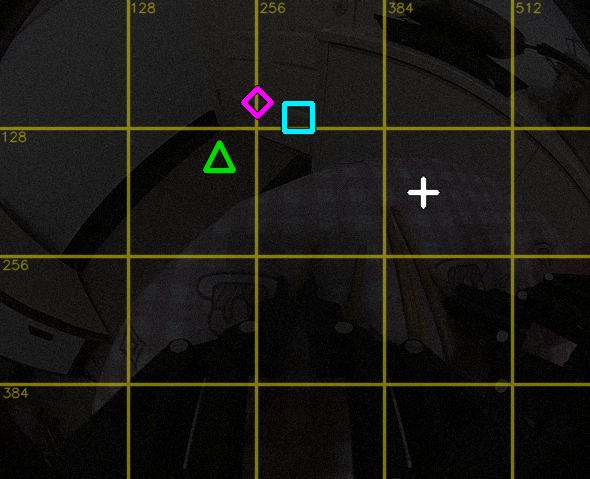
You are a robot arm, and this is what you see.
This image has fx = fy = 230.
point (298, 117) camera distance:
1.039 m
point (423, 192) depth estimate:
0.163 m
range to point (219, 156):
1.217 m
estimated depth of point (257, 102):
1.103 m
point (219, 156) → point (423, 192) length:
1.247 m
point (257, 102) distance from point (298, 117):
0.272 m
